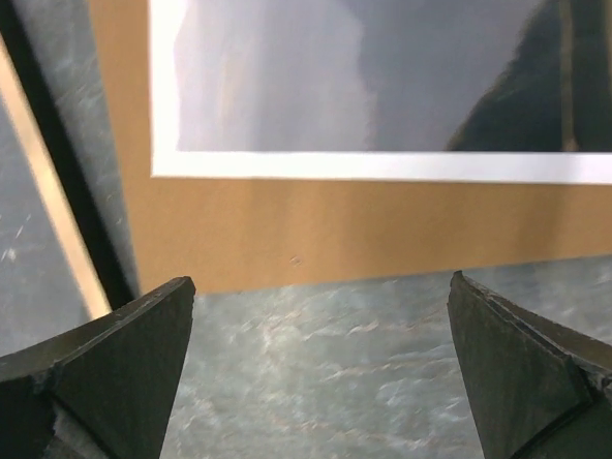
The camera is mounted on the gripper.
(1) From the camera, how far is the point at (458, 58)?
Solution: approximately 0.20 m
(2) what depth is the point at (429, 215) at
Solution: approximately 0.21 m
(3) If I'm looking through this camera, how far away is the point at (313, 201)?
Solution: approximately 0.23 m
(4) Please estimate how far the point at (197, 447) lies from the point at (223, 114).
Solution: approximately 0.20 m
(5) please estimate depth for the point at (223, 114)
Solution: approximately 0.24 m
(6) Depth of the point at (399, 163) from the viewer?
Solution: approximately 0.21 m
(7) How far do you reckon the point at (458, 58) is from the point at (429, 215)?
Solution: approximately 0.07 m
